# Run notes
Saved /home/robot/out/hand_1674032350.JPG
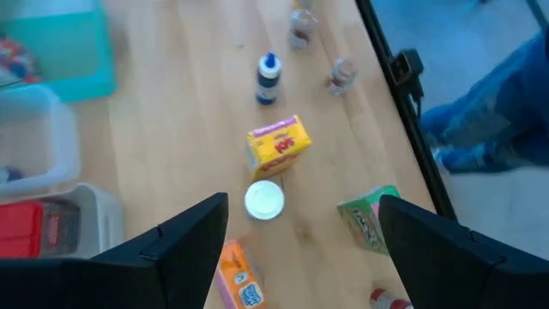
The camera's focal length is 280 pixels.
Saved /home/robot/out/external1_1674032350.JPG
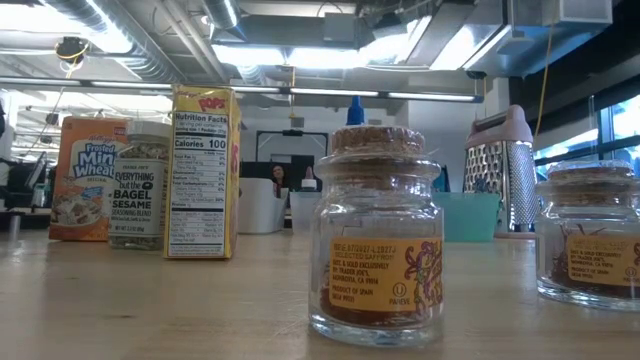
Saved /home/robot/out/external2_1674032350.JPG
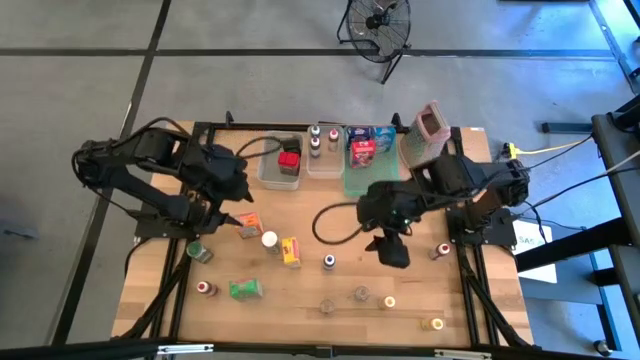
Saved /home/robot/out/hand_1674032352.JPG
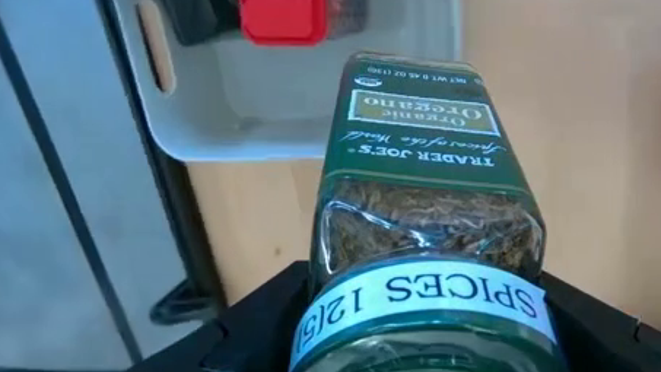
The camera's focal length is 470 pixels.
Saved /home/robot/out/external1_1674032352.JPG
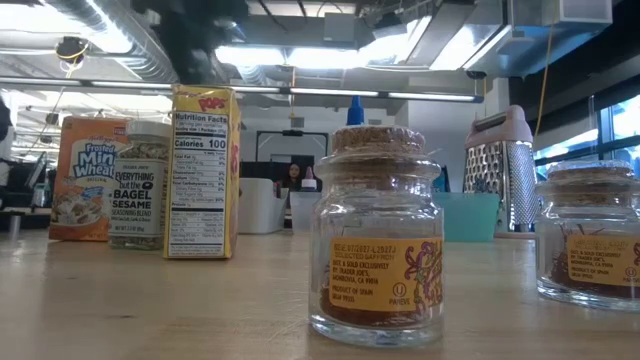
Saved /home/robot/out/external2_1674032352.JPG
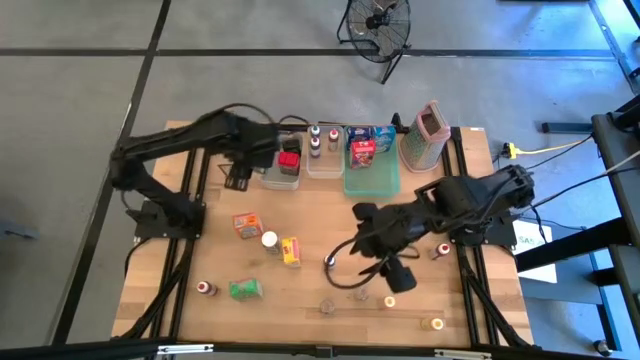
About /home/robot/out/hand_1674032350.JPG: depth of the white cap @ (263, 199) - 12.5 inches.
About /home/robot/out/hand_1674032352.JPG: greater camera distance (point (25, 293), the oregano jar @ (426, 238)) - Point (25, 293).
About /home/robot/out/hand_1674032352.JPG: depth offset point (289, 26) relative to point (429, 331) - 7.2 inches.
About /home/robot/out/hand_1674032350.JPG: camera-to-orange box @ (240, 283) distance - 10.9 inches.
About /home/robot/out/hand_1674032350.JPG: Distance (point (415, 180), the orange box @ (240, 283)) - 13.2 inches.
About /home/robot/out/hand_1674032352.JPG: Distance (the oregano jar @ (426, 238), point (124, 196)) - 66.9 inches.
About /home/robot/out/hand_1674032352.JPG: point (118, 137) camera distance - 60.9 inches.
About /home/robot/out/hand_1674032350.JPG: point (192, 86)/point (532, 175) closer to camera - Point (192, 86).
